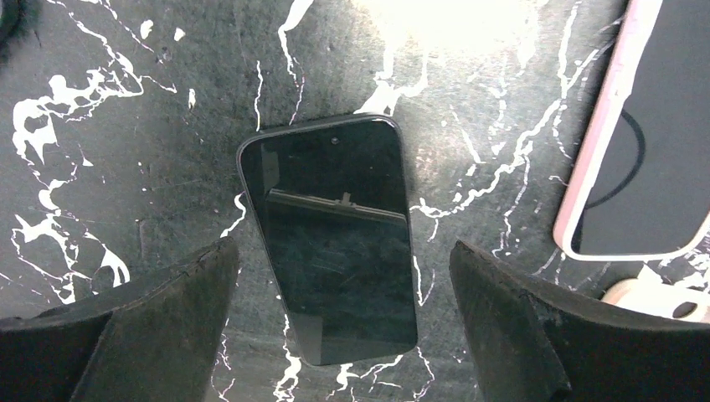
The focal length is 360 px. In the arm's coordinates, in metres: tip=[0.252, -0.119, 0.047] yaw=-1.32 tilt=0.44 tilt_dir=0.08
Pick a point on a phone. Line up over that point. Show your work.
Phone: at (321, 167)
Spot straight below the gripper: (338, 218)
Error right in the picture ≈ -0.008 m
Error up in the picture ≈ 0.027 m
Picture right, in the arm's axes = (cos(yaw), sin(yaw)) = (cos(-1.32), sin(-1.32)) = (0.248, -0.969)
Picture up, in the arm's axes = (-sin(yaw), cos(yaw)) = (0.969, 0.248)
Move = error right * picture right + error up * picture up = -0.008 * (0.248, -0.969) + 0.027 * (0.969, 0.248) = (0.024, 0.014) m
Goal = tip + move = (0.252, -0.119) + (0.024, 0.014) = (0.276, -0.105) m
Length of the move = sqrt(0.024^2 + 0.014^2) = 0.028 m
Lined up already (within 0.02 m)? 0.028 >= 0.02, so no
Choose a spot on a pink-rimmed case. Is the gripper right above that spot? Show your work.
Pink-rimmed case: at (588, 165)
Spot straight below the gripper: (338, 218)
Error right in the picture ≈ 0.113 m
Error up in the picture ≈ 0.027 m
Picture right, in the arm's axes = (cos(yaw), sin(yaw)) = (cos(-1.32), sin(-1.32)) = (0.248, -0.969)
Picture up, in the arm's axes = (-sin(yaw), cos(yaw)) = (0.969, 0.248)
Move = error right * picture right + error up * picture up = 0.113 * (0.248, -0.969) + 0.027 * (0.969, 0.248) = (0.054, -0.103) m
Goal = tip + move = (0.252, -0.119) + (0.054, -0.103) = (0.306, -0.222) m
Length of the move = sqrt(0.054^2 + (-0.103)^2) = 0.116 m
Lined up (within 0.02 m)? 0.116 >= 0.02, so no
